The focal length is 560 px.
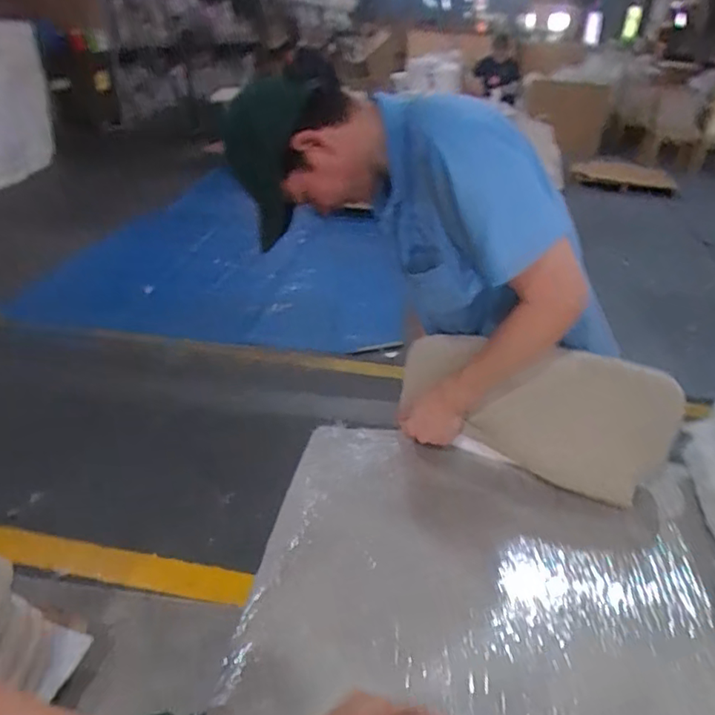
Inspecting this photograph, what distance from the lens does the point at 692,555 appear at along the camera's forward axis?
2.712 feet

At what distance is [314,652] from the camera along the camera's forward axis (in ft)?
2.261

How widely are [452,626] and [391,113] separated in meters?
0.687

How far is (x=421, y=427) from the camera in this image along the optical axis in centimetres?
101.2

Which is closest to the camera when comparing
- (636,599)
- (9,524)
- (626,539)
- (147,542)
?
(636,599)

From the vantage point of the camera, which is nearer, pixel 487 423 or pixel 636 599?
pixel 636 599

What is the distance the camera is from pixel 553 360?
0.864 m

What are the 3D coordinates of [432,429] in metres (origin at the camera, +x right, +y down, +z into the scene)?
(0.135, 0.128, 1.001)

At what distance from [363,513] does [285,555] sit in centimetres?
13.2

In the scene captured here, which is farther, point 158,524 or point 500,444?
point 158,524

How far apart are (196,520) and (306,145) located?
5.501 feet

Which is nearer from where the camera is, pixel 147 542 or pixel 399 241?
pixel 399 241

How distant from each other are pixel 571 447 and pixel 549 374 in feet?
0.421

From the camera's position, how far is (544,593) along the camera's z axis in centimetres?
73.0

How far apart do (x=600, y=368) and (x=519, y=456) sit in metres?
0.206

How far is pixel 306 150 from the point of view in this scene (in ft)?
2.660

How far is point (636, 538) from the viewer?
0.870 m

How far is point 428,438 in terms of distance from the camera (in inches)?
39.80

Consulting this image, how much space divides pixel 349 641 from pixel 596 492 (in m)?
0.457

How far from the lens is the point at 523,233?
84.1 cm

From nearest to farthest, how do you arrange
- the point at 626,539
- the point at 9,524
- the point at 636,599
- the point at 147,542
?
the point at 636,599, the point at 626,539, the point at 9,524, the point at 147,542

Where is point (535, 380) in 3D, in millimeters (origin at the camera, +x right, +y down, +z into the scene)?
(281, 37, 883)

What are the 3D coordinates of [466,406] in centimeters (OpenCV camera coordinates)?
(18.5, 8.4, 95.3)
